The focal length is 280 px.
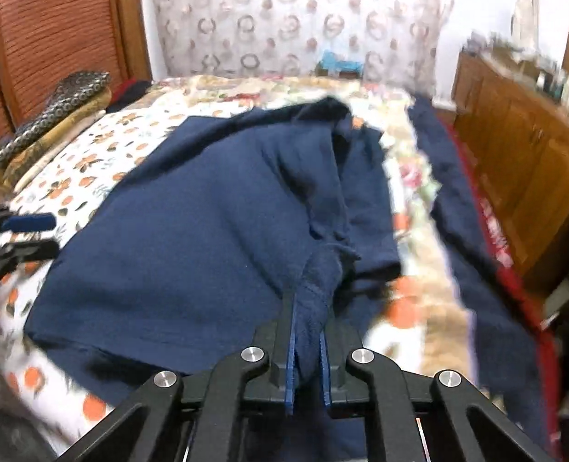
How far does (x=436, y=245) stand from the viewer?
558mm

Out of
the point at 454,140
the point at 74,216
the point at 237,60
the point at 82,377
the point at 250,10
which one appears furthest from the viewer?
the point at 237,60

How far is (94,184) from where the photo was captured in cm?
30.1

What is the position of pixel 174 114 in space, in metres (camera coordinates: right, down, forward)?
(-0.187, -0.194, 0.421)

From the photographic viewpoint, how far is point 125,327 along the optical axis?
0.464 feet

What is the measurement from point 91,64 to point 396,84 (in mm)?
1978

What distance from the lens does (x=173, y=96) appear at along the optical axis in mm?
1214

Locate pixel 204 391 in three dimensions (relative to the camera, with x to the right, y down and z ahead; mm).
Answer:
(-22, 43, 66)

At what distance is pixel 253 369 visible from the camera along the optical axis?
7.0cm

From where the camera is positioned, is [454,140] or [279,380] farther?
[454,140]

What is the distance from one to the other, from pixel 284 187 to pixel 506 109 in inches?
61.26

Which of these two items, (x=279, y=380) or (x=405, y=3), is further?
(x=405, y=3)

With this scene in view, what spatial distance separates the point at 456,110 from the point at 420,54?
0.505 metres

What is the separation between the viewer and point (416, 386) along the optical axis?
2.51 inches

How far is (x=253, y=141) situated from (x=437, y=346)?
415mm

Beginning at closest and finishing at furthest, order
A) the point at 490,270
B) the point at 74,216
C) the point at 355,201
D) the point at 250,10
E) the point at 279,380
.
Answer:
the point at 279,380 → the point at 355,201 → the point at 74,216 → the point at 490,270 → the point at 250,10

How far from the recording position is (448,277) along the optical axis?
1.622ft

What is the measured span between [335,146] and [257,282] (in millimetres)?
159

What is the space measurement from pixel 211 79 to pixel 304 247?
5.025 feet

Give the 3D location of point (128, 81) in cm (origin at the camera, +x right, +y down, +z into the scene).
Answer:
(-85.3, -79.1, 119.6)

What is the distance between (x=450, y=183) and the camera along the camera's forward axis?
70.5 centimetres

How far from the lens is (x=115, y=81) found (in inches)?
43.89
